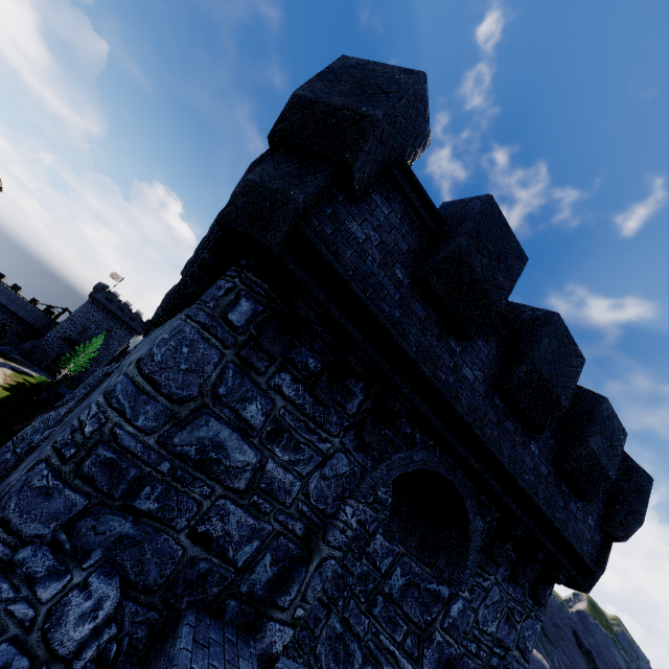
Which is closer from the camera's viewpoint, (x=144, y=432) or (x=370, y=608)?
(x=144, y=432)

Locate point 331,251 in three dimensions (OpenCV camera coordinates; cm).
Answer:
(-3, -104, 419)

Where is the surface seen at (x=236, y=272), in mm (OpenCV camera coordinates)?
(-1252, -797, 4285)

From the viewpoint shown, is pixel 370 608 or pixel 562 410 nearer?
pixel 562 410

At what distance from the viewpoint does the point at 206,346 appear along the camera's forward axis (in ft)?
12.7

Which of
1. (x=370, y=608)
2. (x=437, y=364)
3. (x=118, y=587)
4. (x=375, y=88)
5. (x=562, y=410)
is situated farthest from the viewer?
(x=370, y=608)

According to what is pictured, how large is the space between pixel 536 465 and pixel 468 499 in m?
1.60

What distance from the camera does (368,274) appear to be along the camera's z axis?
4.47 metres

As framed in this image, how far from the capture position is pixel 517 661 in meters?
6.78

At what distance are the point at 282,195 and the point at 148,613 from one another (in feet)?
15.5

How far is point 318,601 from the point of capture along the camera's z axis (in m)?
9.34

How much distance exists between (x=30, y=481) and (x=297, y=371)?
112 inches

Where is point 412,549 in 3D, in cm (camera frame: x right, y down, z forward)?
(160, 443, 689)

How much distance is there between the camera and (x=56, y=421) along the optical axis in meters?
7.58

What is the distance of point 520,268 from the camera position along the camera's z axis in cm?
538

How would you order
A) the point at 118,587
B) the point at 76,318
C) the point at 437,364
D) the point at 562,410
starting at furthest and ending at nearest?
the point at 76,318
the point at 562,410
the point at 437,364
the point at 118,587

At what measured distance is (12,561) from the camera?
2.95m

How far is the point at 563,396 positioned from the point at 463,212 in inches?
148

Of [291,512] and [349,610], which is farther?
[349,610]

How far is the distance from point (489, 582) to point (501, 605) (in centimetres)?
67

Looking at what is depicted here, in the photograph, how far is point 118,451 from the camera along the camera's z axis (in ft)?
11.2

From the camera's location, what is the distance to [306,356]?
14.8 feet

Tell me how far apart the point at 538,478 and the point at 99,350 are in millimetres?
72479
